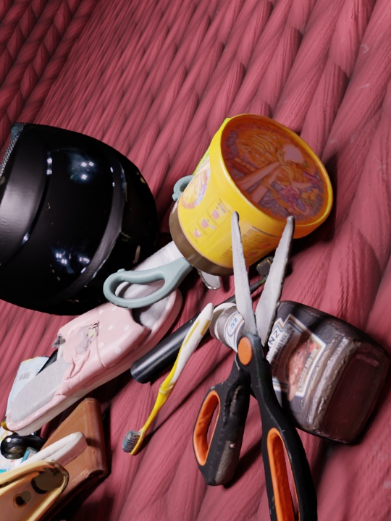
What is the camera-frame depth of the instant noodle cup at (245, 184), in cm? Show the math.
Edges: (291, 129), (208, 273)
Real size across the view ≈ 15.0 cm
Apparent size = √((291 − 208)² + (273 − 129)²) = 166 px
Focal length ≈ 660 px
Distance = focal length × real size / apparent size = 660 × 15.0 / 166 = 59.6 cm
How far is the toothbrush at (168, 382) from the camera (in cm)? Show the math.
Edges: (211, 304), (126, 453)
Real size across the view ≈ 15.7 cm
Apparent size = √((211 − 126)² + (453 − 304)²) = 172 px
Distance = focal length × real size / apparent size = 660 × 15.7 / 172 = 60.2 cm
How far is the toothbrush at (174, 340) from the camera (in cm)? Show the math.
Edges: (132, 379), (271, 262)
Real size across the view ≈ 17.4 cm
Apparent size = √((271 − 132)² + (379 − 262)²) = 182 px
Distance = focal length × real size / apparent size = 660 × 17.4 / 182 = 63.1 cm
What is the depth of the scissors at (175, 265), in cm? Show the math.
Edges: (186, 175), (217, 288)
Real size across the view ≈ 12.7 cm
Apparent size = √((217 − 186)² + (288 − 175)²) = 117 px
Distance = focal length × real size / apparent size = 660 × 12.7 / 117 = 71.6 cm
